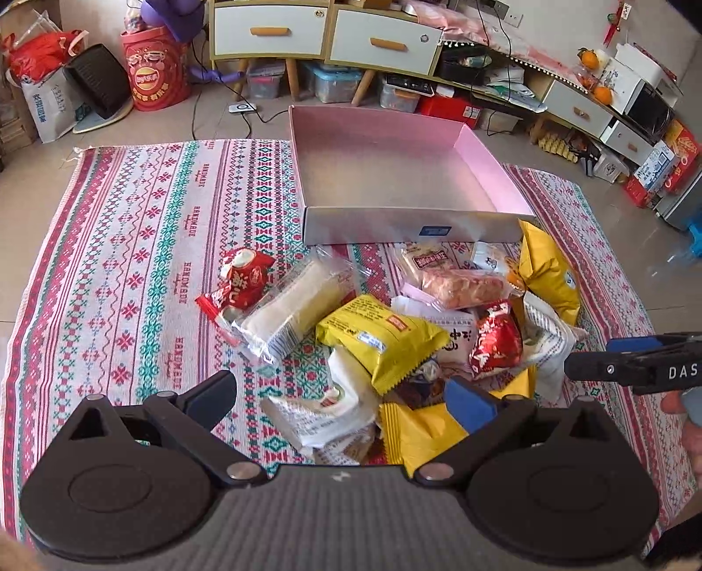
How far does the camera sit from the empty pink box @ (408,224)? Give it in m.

Around 0.288 m.

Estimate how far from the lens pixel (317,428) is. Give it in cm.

Around 18.1 cm.

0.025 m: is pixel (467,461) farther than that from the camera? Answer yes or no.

Yes.

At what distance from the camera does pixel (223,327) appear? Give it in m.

Around 0.232 m.

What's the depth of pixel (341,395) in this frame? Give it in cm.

Around 19.8 cm.

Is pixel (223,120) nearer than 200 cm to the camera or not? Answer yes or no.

Yes.

